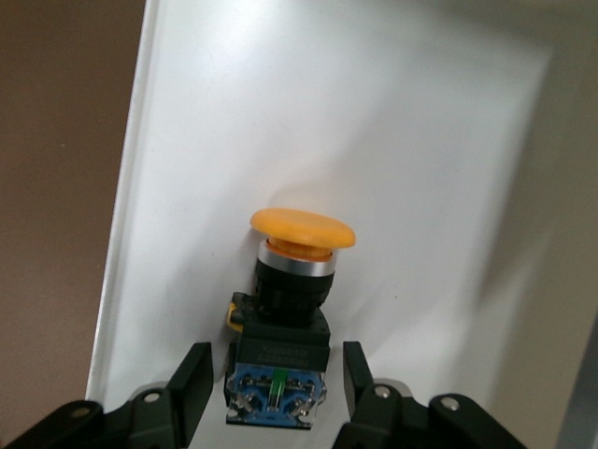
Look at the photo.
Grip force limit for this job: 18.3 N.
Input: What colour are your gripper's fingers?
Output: Black
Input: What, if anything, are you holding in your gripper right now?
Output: Your gripper isn't holding anything; its fingers are open on either side of the push-button switch.
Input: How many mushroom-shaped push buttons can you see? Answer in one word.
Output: One
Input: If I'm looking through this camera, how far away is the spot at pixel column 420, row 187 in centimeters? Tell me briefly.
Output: Maybe 15.7 cm.
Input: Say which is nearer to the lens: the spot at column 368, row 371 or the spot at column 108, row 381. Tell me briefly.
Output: Going with the spot at column 368, row 371.
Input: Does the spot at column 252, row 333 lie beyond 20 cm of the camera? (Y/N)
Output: N
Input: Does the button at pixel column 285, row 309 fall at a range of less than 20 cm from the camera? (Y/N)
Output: Y
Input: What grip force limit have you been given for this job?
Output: The grip force limit is 18.3 N.
